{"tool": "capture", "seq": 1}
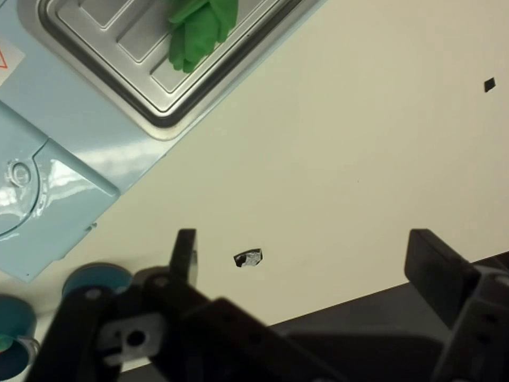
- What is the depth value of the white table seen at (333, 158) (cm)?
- Roughly 66 centimetres
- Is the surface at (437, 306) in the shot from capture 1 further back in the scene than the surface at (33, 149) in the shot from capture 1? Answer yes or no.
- No
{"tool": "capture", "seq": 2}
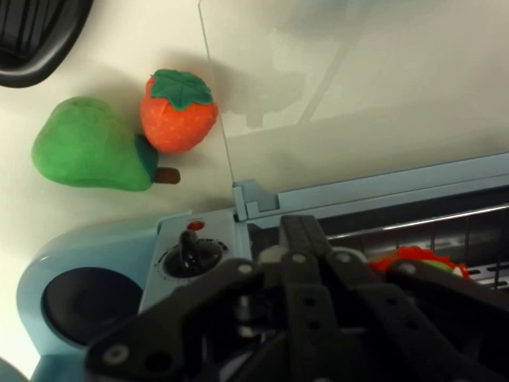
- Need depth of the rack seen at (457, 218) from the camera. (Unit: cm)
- Roughly 30 centimetres
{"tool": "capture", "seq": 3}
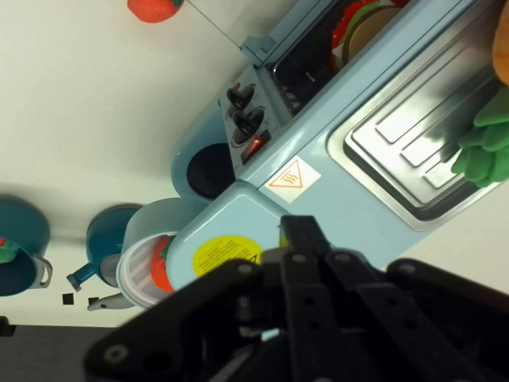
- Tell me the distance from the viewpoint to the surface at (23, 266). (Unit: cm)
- Roughly 52 centimetres
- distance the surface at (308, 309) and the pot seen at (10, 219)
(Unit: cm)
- Roughly 51 centimetres
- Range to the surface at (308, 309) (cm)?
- Roughly 10 centimetres
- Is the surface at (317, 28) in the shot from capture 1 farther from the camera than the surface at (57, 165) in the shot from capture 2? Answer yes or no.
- Yes
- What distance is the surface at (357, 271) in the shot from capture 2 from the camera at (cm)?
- Roughly 12 centimetres
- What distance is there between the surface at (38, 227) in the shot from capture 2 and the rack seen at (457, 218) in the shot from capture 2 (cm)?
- Roughly 33 centimetres
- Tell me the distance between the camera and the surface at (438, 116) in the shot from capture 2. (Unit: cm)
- Roughly 31 centimetres
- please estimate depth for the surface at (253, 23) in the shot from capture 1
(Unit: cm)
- Roughly 32 centimetres
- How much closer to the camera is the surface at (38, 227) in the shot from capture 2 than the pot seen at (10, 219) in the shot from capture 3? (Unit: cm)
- 17 centimetres
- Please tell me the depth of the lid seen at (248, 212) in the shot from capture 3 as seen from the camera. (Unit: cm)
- Roughly 31 centimetres
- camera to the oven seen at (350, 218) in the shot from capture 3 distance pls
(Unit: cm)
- Roughly 34 centimetres
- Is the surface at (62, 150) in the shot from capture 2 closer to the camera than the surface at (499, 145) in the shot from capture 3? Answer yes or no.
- Yes
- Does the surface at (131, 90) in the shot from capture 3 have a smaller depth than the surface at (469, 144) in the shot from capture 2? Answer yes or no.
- No
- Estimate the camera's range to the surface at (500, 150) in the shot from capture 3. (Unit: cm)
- Roughly 28 centimetres
